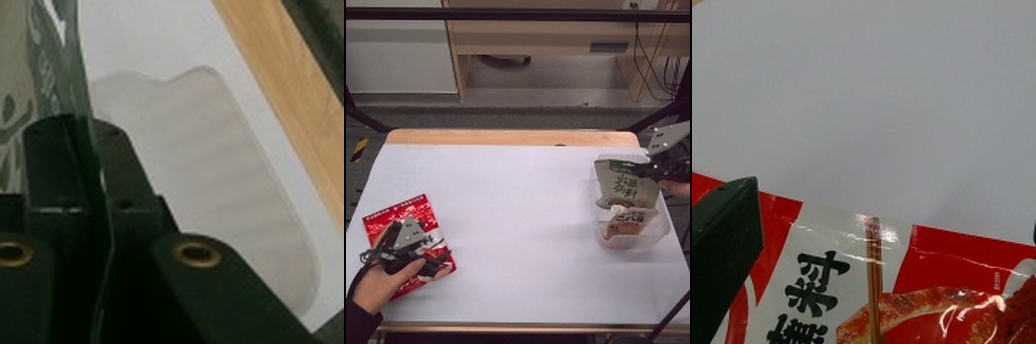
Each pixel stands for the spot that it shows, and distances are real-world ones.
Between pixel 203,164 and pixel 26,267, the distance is 25.9 centimeters.
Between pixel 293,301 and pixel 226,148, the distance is 8.1 centimeters.
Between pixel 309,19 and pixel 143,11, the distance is 111.7 centimeters.
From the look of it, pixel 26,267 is 6.8 centimeters from the camera.
